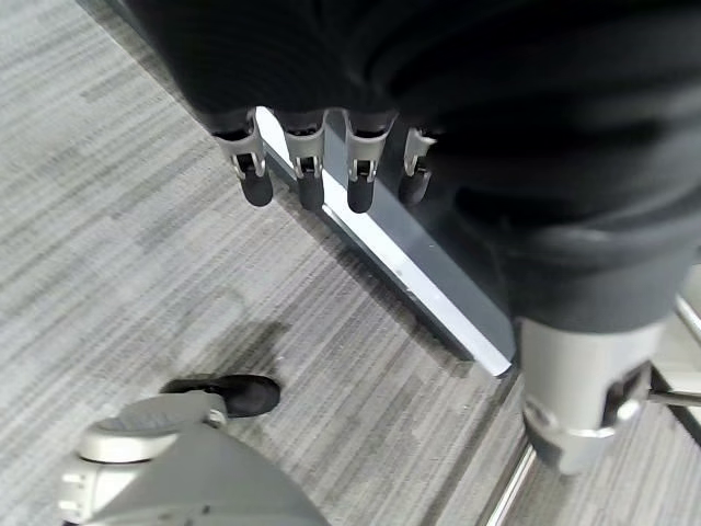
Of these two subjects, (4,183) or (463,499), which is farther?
(463,499)

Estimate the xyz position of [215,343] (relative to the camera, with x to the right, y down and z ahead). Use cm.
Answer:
(-23.9, 10.2, 57.3)

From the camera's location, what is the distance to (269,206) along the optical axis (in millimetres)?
648

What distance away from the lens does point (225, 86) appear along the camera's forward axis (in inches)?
2.91

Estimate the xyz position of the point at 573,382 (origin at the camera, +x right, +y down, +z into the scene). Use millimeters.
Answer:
(37, 17, 59)

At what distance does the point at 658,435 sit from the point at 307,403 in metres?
1.00

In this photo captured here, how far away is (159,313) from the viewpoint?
553 mm

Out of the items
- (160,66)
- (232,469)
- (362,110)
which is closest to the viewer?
(362,110)

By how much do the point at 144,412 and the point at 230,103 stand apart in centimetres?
31.8

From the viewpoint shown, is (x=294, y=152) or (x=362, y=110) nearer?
(x=362, y=110)

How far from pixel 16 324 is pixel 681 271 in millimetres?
697

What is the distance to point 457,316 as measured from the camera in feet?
1.84

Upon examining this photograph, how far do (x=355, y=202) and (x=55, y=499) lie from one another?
60.6 centimetres

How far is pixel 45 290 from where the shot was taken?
20.06 inches

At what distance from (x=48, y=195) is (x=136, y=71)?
268 mm

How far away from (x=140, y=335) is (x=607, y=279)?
62.4 centimetres

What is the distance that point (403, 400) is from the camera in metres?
0.68

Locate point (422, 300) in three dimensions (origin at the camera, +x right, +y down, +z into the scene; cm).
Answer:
(10.3, 2.9, 54.9)

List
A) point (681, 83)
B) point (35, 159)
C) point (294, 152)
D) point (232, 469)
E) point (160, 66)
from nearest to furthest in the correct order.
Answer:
point (681, 83) → point (294, 152) → point (232, 469) → point (35, 159) → point (160, 66)

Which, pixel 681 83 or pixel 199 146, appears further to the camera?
pixel 199 146

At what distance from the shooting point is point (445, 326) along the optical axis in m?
0.56

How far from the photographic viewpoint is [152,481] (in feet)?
0.65

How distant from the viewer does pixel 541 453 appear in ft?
0.25
